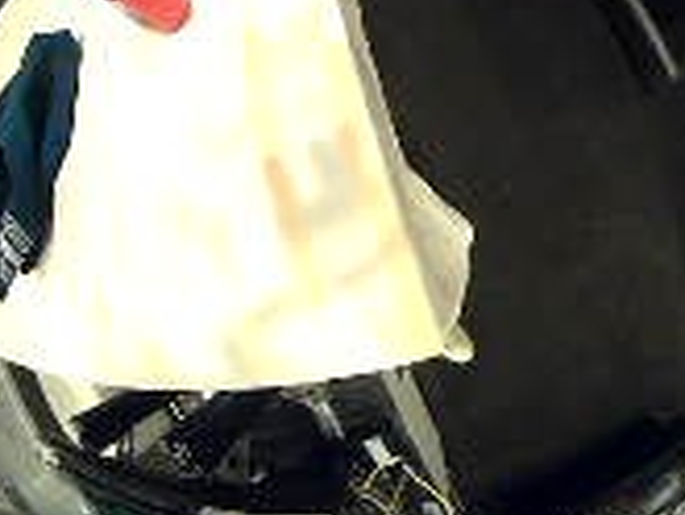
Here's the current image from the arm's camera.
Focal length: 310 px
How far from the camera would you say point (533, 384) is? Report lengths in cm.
Looks like 84.6 cm.
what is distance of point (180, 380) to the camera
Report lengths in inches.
Roughly 11.5 in.
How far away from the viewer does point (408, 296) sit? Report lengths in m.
Somewhere near 0.221 m.
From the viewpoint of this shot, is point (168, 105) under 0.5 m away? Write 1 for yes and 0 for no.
1
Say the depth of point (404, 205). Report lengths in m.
The camera is 0.234 m from point (404, 205).
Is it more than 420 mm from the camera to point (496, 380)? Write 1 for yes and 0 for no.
1
